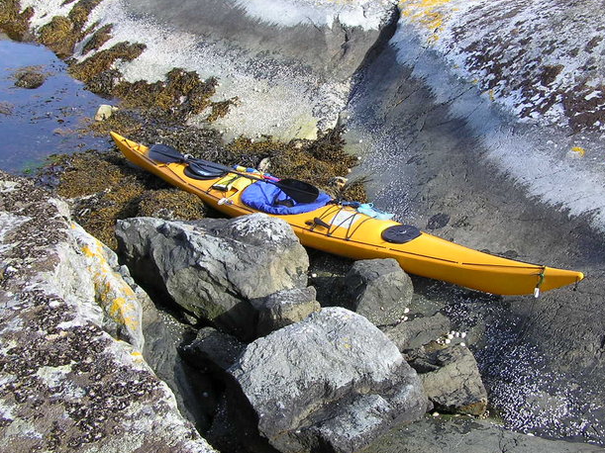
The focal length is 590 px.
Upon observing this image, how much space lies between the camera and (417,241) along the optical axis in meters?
6.34

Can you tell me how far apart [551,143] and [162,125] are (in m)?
6.68

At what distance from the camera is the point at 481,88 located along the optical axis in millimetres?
7832

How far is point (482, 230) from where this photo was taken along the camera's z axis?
658cm

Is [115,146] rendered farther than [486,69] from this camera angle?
Yes

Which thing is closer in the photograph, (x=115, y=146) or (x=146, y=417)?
(x=146, y=417)

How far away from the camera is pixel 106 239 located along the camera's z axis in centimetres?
752

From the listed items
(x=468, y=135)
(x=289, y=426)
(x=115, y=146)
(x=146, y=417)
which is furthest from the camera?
(x=115, y=146)

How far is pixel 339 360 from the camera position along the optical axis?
4.34 metres

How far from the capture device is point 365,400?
166 inches

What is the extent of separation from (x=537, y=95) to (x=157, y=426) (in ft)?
20.1

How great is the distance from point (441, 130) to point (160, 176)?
399cm

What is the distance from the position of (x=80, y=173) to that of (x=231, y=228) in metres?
3.98

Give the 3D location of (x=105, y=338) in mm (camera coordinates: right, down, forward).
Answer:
(-1134, 645, 3475)

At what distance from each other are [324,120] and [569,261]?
4794 mm

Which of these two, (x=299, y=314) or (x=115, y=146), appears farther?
(x=115, y=146)

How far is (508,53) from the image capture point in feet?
25.9

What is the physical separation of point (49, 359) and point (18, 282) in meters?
0.72

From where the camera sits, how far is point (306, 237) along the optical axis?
6992mm

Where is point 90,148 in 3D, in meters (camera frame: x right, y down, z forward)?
(-3.54, -1.30, 9.97)

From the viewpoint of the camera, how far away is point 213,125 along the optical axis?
10241mm

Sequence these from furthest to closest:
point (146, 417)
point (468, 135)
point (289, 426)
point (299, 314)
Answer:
point (468, 135), point (299, 314), point (289, 426), point (146, 417)

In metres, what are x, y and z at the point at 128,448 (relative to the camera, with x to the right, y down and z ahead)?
(-0.82, 1.05, 2.87)
